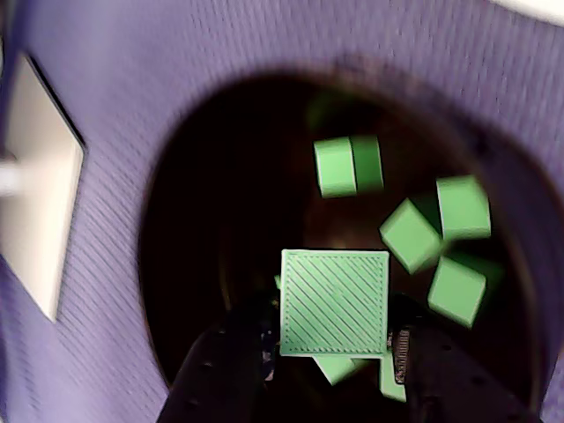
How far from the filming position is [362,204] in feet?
0.784

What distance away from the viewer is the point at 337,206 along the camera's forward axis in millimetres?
248

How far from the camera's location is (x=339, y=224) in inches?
9.83

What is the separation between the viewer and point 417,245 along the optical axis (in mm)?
200

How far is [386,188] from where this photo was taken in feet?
0.755

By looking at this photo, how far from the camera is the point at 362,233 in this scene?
0.241 m

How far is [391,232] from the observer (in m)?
0.208
